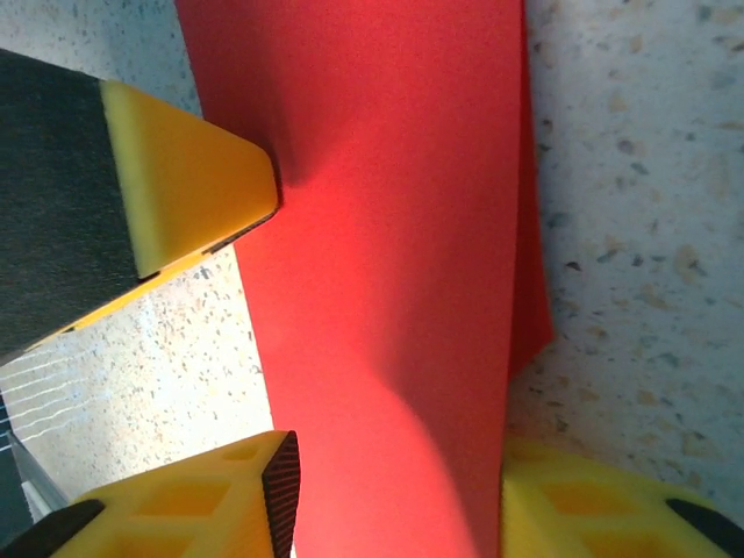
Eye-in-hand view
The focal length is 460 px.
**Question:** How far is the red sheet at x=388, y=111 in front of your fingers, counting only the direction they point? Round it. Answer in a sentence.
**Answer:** Counting only the direction the gripper points, the red sheet at x=388, y=111 is ahead of the jaw tips by 3 centimetres.

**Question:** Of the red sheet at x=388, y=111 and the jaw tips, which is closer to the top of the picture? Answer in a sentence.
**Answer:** The red sheet at x=388, y=111 is closer to the top edge than the jaw tips.

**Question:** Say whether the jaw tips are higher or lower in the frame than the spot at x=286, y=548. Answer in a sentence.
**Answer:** The jaw tips are higher in the frame.

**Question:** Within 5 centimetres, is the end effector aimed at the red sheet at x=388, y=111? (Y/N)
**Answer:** N

